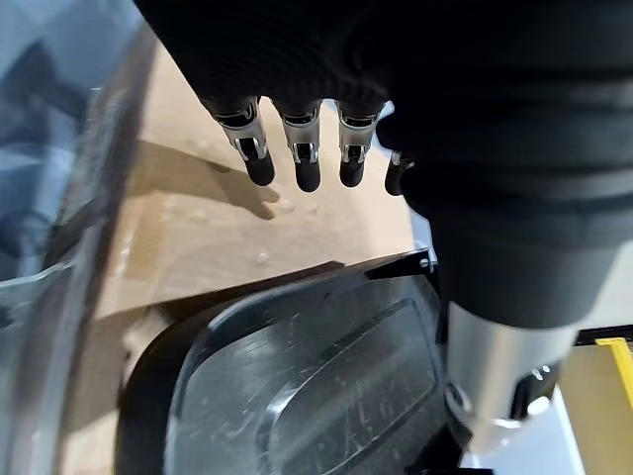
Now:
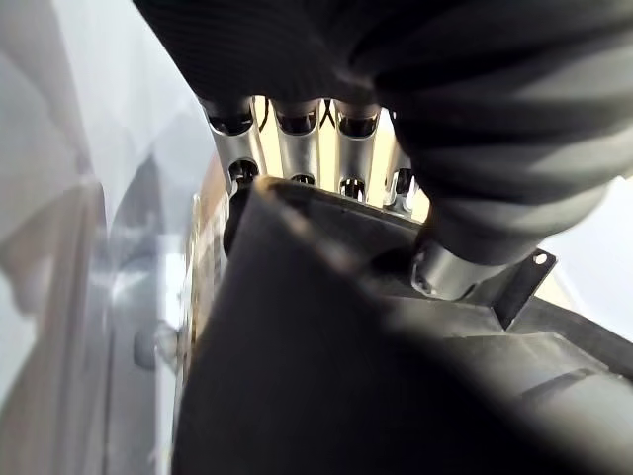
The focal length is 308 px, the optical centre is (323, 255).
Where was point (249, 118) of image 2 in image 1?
on the gripper
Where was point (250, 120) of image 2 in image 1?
on the gripper
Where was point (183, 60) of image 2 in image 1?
on the gripper
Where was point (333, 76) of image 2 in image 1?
on the gripper
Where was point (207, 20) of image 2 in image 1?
on the gripper
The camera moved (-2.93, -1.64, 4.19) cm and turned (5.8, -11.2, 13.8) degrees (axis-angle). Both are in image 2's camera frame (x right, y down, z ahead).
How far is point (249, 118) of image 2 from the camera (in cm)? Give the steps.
In image 1: it moves with the camera, so can't triangulate
Depth ≈ 11.5 cm
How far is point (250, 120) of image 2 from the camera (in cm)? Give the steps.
In image 1: it moves with the camera, so can't triangulate
Depth ≈ 11.7 cm
